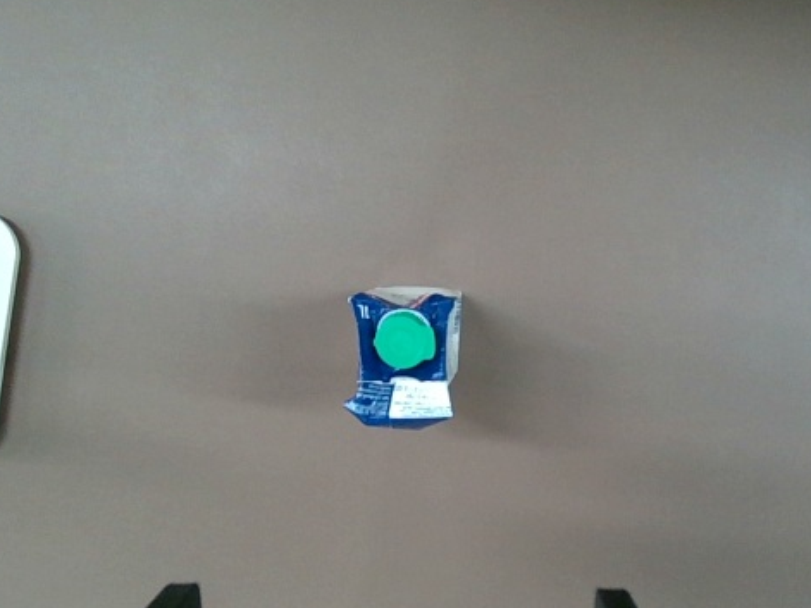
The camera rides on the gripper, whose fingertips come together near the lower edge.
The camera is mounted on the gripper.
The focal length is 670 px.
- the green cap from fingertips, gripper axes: Left: 0.012 meters, then up: 0.050 meters, then forward: 0.220 meters.
